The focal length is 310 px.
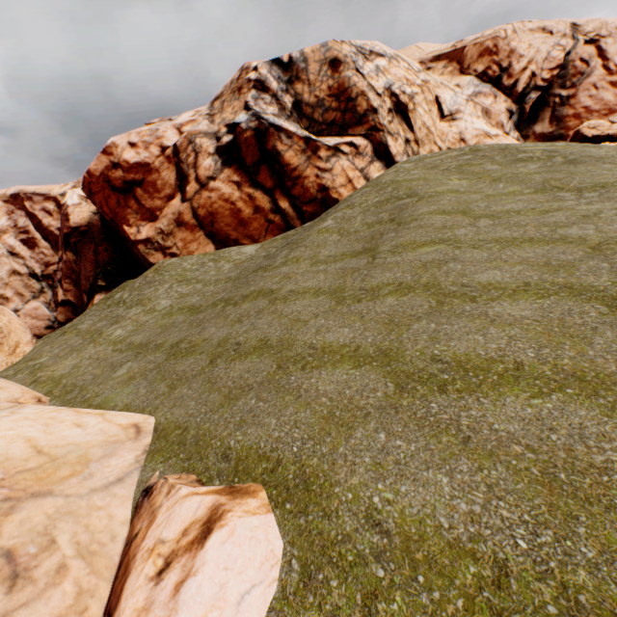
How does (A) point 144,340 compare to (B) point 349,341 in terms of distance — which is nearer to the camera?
(B) point 349,341

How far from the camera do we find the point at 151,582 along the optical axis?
3504mm

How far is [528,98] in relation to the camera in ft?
115

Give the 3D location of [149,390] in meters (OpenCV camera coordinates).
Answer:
(-4.93, 2.56, 9.59)

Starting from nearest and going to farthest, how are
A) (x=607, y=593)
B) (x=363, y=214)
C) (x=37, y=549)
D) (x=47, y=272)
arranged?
(x=607, y=593) < (x=37, y=549) < (x=363, y=214) < (x=47, y=272)

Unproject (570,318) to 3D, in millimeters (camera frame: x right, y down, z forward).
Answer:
(4908, 190, 5785)

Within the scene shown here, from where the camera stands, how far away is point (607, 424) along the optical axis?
150 inches

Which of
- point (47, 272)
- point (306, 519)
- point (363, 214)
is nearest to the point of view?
point (306, 519)

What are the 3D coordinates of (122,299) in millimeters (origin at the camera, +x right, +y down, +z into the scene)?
(-13526, -668, 22484)

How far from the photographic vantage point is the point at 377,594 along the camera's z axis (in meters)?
3.06

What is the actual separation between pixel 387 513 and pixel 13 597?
192 inches

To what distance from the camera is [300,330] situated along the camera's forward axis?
8.78 m

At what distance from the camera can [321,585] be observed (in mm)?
3225

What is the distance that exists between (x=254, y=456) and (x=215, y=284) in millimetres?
15041

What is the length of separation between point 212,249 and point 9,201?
141ft

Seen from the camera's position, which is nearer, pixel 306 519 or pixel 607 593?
pixel 607 593

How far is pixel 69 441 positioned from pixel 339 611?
258 inches

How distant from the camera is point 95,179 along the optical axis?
25953mm

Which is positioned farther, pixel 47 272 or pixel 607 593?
pixel 47 272

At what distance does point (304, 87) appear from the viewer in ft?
81.7

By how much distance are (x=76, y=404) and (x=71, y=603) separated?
889 cm

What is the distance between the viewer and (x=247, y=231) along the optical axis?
2458 centimetres

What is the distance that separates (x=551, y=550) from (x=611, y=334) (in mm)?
3960
